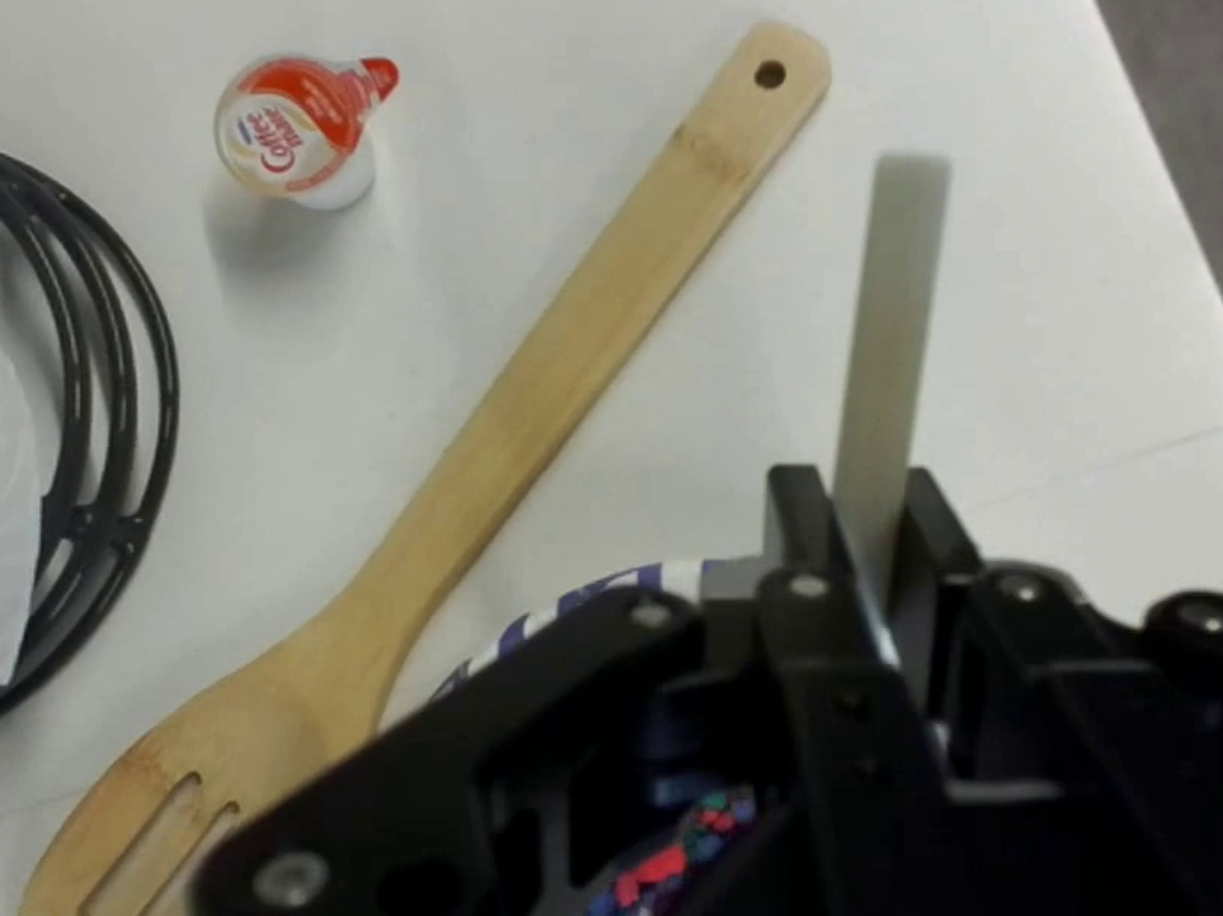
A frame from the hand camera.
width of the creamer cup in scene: 1.5 inches
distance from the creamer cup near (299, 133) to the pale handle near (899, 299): 7.0 inches
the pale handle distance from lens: 5.8 inches
